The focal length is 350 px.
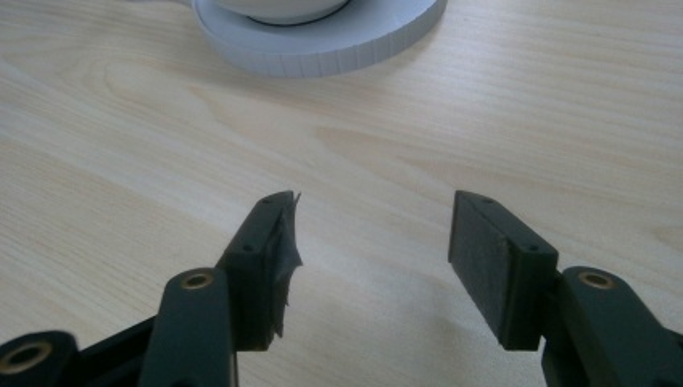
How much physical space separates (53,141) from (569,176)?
259 millimetres

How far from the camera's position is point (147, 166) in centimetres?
17.4

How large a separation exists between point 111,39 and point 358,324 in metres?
0.252

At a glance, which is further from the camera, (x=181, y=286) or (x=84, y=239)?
(x=84, y=239)

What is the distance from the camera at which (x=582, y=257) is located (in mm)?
126

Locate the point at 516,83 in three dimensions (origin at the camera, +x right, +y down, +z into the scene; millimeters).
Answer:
(89, -56, 176)

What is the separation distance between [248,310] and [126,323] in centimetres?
9.2

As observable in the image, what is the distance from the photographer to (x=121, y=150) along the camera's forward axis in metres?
0.182

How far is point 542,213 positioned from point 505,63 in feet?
0.296

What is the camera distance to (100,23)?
252 millimetres

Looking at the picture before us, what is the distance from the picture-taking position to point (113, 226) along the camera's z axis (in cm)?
15.8

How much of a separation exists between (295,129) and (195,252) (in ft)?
0.243

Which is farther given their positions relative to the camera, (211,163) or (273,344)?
(211,163)

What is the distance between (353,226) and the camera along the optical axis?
0.143m

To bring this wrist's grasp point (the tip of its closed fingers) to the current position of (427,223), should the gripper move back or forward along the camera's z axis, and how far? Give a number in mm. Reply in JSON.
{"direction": "forward", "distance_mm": 28}

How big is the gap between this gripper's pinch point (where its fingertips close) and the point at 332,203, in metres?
0.040

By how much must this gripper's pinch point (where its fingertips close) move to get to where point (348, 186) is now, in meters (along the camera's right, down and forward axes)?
(-0.005, -0.010, 0.042)

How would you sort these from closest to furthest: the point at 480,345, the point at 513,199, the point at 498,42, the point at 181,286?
the point at 181,286
the point at 480,345
the point at 513,199
the point at 498,42

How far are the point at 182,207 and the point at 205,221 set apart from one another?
1.5cm

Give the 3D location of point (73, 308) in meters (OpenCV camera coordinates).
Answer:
(-0.107, 0.046, 0.139)

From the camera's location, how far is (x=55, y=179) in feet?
0.582

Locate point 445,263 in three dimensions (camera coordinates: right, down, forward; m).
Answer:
(0.039, 0.026, 0.131)

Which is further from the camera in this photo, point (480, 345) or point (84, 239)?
point (84, 239)

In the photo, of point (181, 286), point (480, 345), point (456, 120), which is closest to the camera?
point (181, 286)

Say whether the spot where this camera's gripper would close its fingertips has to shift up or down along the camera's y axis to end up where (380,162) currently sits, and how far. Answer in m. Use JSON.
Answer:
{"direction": "up", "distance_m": 0.021}

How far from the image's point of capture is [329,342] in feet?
0.396

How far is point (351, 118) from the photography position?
0.574ft
